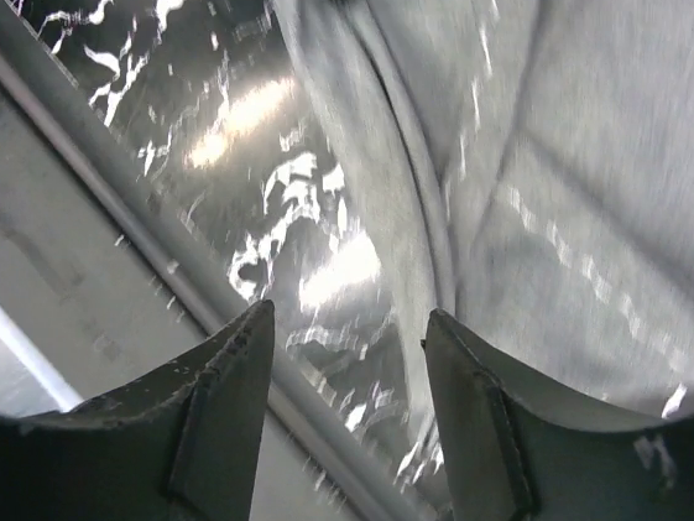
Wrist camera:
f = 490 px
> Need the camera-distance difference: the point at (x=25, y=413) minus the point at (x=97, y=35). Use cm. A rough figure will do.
10
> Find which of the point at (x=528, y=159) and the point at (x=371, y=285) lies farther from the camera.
point at (x=371, y=285)
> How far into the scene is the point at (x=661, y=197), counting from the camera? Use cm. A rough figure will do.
22
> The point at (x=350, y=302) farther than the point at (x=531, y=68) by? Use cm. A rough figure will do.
6
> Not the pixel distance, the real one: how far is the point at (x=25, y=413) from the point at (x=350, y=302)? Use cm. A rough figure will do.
27
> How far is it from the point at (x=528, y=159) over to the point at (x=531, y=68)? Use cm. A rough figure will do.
4
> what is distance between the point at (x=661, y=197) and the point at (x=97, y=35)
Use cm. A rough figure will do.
30
